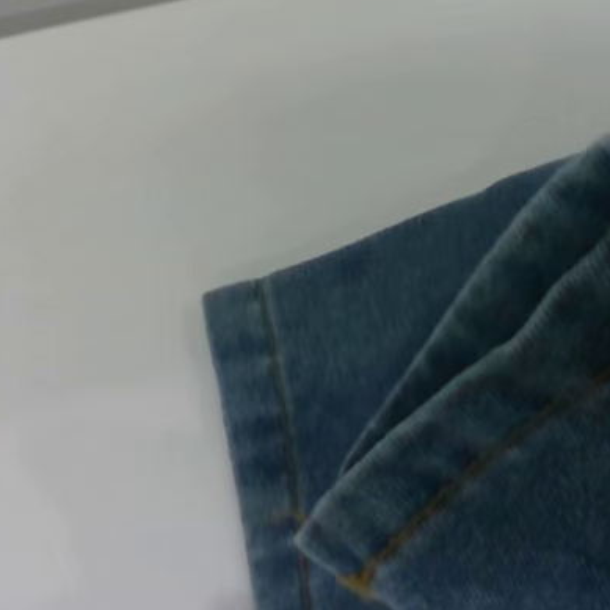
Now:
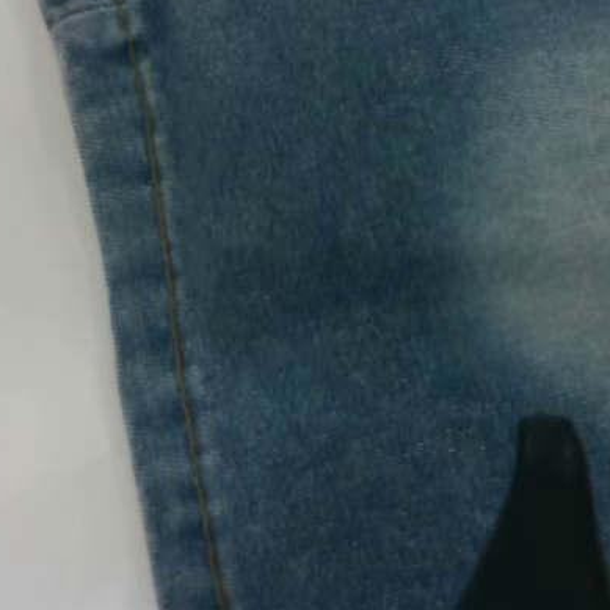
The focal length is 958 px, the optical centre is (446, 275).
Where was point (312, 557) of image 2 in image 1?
out of view
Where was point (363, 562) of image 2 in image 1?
out of view
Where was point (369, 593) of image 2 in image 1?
out of view
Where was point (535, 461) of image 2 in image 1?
on the gripper
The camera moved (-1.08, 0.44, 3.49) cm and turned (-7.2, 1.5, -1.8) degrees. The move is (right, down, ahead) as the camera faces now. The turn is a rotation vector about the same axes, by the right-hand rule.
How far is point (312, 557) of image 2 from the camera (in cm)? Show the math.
Match in image 1: out of view, so can't triangulate
Estimated depth ~ 19.7 cm
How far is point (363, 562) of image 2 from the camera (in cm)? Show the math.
Match in image 1: out of view, so can't triangulate
Estimated depth ~ 19.5 cm
